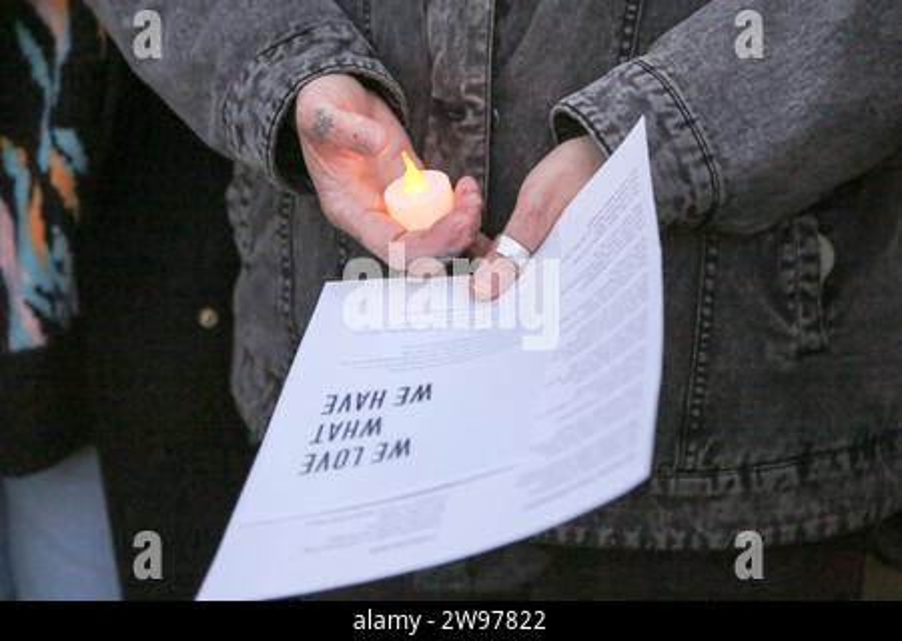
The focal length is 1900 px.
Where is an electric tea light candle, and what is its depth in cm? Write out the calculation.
Location: (419, 197)
Opposite edges: (387, 207), (449, 187)
Size in pixels = sqrt((449 - 387)^2 + (207 - 187)^2) = 65 px
True size ≈ 3.8 cm
Depth = focal length * true size / size in pixels = 1900 * 3.8 / 65 = 111.1 cm
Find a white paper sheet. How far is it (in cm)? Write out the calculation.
Location: (460, 411)
Opposite edges: (199, 595), (660, 263)
Size in pixels = sqrt((660 - 199)^2 + (595 - 263)^2) = 568 px
True size ≈ 27.8 cm
Depth = focal length * true size / size in pixels = 1900 * 27.8 / 568 = 93.0 cm
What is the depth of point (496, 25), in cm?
113.4
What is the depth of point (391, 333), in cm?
103.5
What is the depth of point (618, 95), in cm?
105.9
